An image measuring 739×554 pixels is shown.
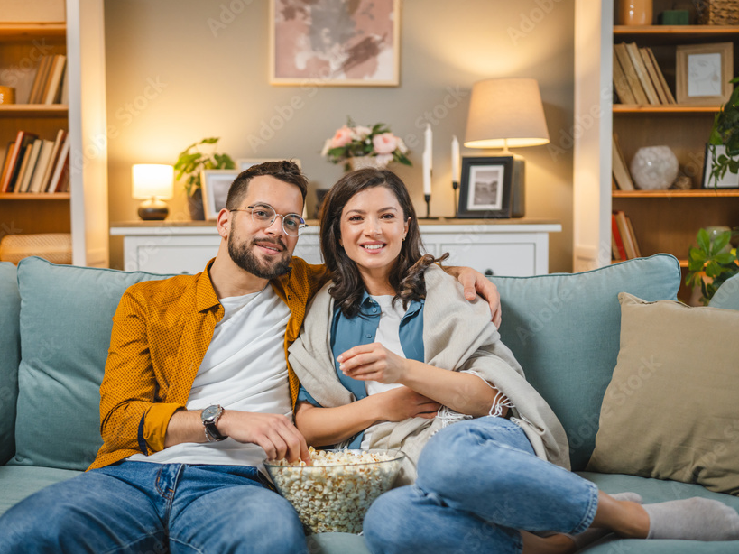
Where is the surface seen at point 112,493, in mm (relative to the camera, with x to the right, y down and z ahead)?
(-485, 409, 1170)

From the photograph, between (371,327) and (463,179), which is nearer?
(371,327)

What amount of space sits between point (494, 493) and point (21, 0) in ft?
10.5

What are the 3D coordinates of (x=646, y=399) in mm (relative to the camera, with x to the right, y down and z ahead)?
(598, 264, 1374)

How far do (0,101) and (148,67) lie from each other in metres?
0.76

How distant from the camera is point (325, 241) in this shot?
162 cm

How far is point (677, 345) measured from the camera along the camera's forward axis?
4.47ft

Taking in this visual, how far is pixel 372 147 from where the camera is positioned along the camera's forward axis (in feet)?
10.6

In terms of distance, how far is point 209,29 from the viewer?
342 centimetres

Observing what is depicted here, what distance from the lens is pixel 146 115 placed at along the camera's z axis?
3.42 meters

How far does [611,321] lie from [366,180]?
691 mm

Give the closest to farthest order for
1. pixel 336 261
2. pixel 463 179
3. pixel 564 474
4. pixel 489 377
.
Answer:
pixel 564 474 → pixel 489 377 → pixel 336 261 → pixel 463 179

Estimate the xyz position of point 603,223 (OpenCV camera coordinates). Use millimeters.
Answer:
(1155, -265, 3149)

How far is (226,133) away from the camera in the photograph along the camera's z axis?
3.46m

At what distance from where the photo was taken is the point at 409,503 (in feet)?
3.64

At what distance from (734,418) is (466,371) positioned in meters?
0.53

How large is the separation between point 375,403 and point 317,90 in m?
2.51

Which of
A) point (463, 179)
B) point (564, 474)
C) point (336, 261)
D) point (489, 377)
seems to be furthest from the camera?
point (463, 179)

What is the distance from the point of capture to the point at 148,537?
1153 mm

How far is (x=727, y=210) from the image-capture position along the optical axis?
3.55 meters

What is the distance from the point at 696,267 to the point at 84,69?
9.83ft
